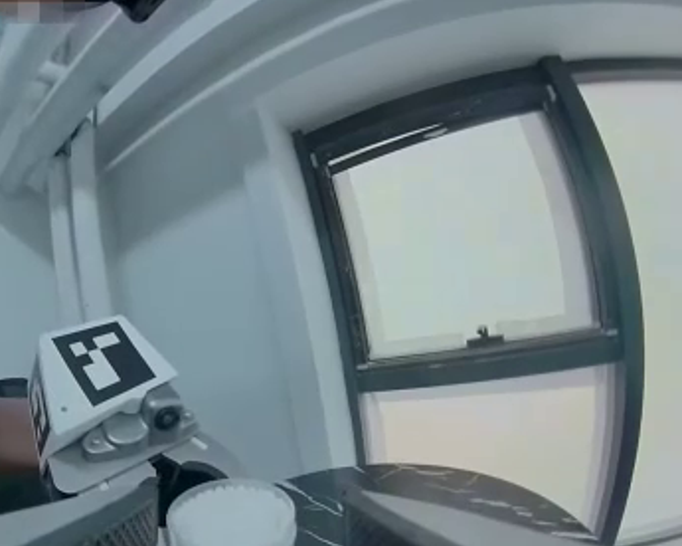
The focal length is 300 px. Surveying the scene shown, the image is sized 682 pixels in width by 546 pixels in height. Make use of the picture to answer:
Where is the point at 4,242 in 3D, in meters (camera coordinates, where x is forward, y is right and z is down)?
(0.757, -1.336, -0.226)

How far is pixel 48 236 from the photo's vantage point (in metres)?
0.962

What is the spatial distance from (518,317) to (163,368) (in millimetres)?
1080

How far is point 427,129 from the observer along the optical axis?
3.290 feet

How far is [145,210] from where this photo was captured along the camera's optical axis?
95.5 centimetres

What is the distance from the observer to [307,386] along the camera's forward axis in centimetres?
74.2

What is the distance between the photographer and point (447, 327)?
3.376ft

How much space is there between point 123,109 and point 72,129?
0.673ft

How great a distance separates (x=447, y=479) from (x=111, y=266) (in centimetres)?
131.5

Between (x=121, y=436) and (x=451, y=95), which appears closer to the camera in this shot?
(x=121, y=436)

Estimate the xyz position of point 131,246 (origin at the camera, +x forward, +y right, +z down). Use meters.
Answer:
(0.964, -0.776, -0.138)

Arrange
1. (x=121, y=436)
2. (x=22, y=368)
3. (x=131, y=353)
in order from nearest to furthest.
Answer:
(x=121, y=436)
(x=131, y=353)
(x=22, y=368)

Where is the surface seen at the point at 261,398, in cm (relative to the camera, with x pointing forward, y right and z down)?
(77.9, -21.4, 35.6)

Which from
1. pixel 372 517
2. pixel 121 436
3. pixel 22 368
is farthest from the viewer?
pixel 22 368

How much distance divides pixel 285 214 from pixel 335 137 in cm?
44.3

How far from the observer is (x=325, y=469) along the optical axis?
28.02 inches

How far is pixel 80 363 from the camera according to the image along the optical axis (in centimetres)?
11.9

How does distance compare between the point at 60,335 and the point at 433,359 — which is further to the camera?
the point at 433,359

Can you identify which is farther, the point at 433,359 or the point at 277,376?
the point at 433,359

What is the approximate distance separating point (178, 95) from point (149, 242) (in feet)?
1.808

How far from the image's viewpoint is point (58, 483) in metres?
0.079

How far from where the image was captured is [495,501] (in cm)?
49.0

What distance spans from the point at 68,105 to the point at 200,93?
1.452 feet
